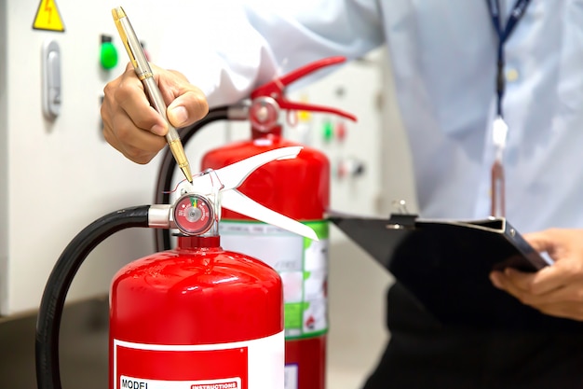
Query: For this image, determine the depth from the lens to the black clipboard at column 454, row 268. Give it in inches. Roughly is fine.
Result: 43 in
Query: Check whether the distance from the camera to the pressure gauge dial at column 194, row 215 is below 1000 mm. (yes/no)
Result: yes
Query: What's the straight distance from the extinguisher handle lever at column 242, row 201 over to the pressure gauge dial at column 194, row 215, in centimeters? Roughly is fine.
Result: 4 cm
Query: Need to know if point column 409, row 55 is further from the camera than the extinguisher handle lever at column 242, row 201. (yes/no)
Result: yes
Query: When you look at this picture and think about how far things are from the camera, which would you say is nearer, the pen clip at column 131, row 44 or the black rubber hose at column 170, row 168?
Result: the pen clip
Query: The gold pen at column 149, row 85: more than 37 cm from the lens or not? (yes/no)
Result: yes
